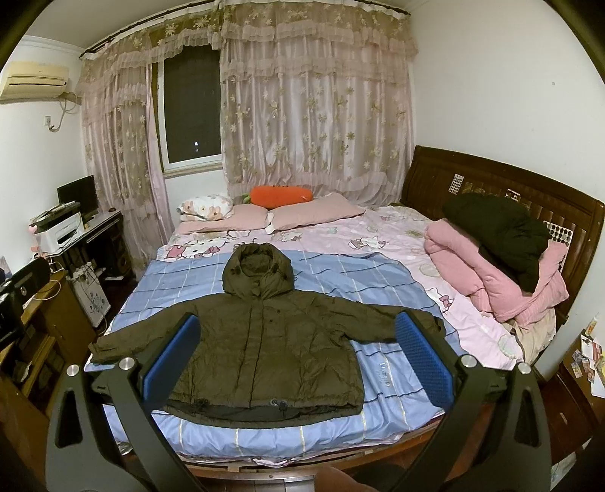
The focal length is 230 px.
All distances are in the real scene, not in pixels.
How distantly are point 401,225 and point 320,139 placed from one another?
928mm

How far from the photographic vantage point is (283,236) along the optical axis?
4.741 ft

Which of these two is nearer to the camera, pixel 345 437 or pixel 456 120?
pixel 345 437

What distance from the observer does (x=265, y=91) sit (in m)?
1.489

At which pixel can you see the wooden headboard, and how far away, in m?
(490,182), 1.025 m

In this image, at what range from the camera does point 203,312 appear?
2.545 ft

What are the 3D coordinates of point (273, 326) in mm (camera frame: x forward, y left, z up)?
(742, 85, -268)

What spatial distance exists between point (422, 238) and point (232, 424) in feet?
4.508

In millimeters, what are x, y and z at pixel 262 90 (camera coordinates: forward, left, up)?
(1485, 284, 1200)

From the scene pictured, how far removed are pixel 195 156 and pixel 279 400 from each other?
1.924 metres

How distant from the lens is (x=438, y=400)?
0.203 feet

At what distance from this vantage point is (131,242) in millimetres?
1783

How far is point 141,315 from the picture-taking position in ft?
2.544

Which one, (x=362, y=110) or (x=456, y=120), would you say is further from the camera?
(x=362, y=110)

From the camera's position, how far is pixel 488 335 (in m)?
0.580

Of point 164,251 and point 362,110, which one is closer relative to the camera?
point 164,251

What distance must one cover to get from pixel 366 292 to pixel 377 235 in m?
0.591

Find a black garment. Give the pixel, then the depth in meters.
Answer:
(496, 230), 0.646 meters

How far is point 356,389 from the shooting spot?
479mm
